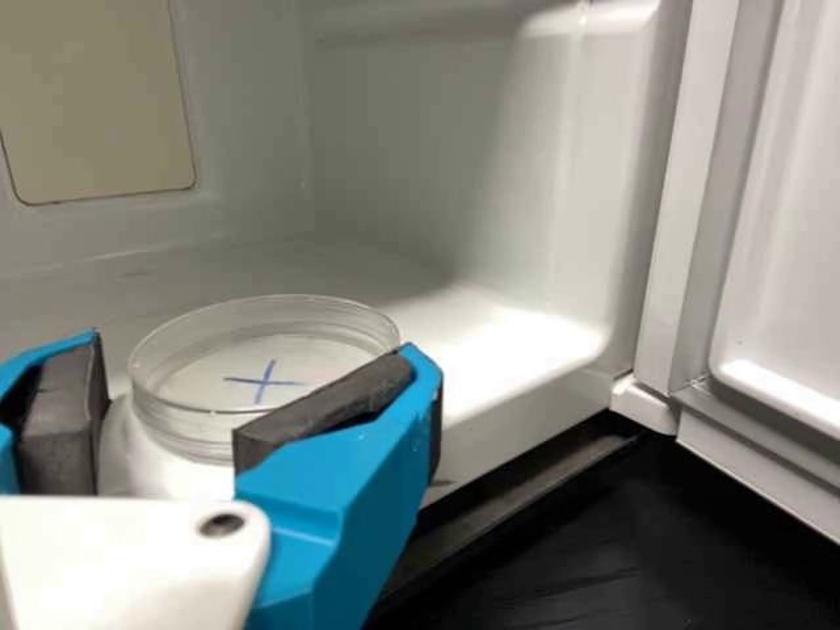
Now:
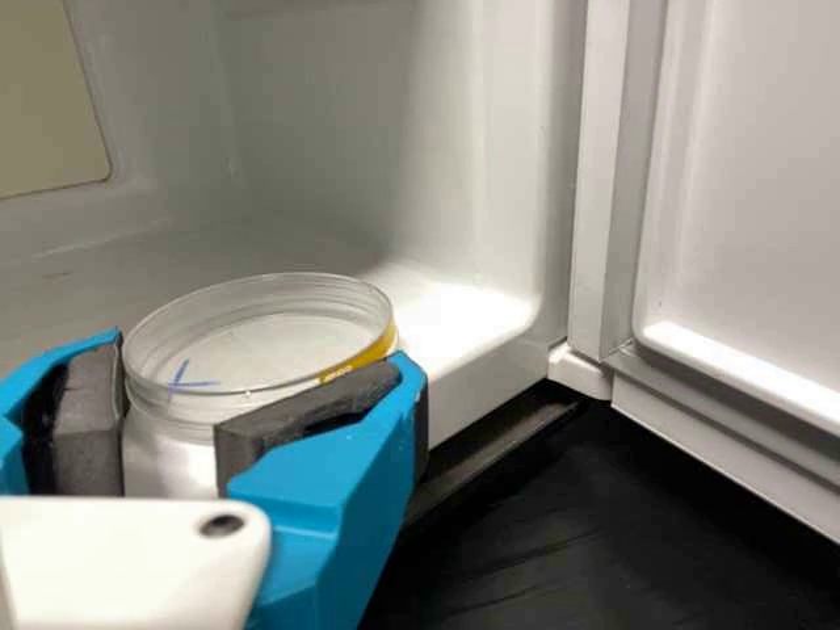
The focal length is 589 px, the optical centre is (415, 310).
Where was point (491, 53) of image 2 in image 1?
[583, 90]
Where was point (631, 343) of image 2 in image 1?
[705, 379]
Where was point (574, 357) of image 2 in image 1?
[639, 390]
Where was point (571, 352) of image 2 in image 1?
[636, 385]
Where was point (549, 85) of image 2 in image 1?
[640, 123]
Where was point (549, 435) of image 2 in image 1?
[609, 467]
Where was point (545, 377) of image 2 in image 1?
[607, 408]
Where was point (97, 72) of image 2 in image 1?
[189, 87]
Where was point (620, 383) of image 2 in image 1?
[687, 419]
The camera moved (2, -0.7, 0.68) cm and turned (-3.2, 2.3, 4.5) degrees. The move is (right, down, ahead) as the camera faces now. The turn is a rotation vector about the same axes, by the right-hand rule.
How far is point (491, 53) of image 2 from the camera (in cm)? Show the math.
In image 1: (583, 90)
Lens distortion: small
With the camera's turn undone = (583, 90) rotated by (3.2, -2.3, -4.5) degrees = (542, 42)
Parallax in x = 542 − 491 = 51 px
Pixels from centre = 542 − 415 = 127 px
Depth = (focal length × move right − pixels from centre × move ahead) / parallax = (589 × 2 − 127 × 0.68) / 51 = (1178 − 86.36) / 51 = 1091.64 / 51 = 21.4 cm
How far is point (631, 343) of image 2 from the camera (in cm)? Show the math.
In image 1: (705, 379)
Lens distortion: small
With the camera's turn undone = (705, 379) rotated by (3.2, -2.3, -4.5) degrees = (678, 323)
Parallax in x = 678 − 631 = 47 px
Pixels from centre = 678 − 415 = 263 px
Depth = (focal length × move right − pixels from centre × move ahead) / parallax = (589 × 2 − 263 × 0.68) / 47 = (1178 − 178.84) / 47 = 999.16 / 47 = 21.3 cm
